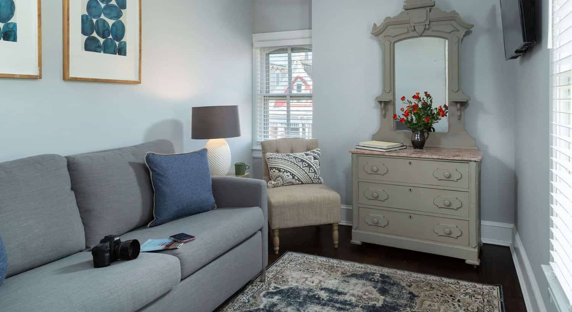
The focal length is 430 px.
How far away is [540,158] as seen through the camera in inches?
82.0

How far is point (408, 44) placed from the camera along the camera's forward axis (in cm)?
366

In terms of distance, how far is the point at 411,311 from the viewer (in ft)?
7.81

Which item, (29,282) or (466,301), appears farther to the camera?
(466,301)

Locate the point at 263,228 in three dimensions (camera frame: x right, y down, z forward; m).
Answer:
(-0.15, 0.49, 2.85)

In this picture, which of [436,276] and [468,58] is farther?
[468,58]

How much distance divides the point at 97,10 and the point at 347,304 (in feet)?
7.73

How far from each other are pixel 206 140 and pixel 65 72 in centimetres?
153

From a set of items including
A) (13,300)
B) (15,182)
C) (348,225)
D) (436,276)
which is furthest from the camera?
(348,225)

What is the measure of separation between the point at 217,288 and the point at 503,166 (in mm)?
2515

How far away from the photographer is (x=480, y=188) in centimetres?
342

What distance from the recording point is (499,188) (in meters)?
3.50

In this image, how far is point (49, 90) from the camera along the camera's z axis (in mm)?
2396

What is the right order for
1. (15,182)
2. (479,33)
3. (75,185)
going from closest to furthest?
(15,182), (75,185), (479,33)

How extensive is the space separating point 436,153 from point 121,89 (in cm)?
234

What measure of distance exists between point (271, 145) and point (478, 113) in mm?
1778

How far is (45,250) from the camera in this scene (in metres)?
1.89

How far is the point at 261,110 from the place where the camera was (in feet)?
15.4

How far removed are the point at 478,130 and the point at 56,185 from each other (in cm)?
309

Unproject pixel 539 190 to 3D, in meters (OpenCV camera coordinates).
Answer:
(1.25, 0.17, 2.09)

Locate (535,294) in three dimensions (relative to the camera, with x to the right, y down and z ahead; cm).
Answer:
(128, 71, 219)

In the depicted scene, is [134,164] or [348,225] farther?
[348,225]

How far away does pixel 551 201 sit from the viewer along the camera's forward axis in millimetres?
1724
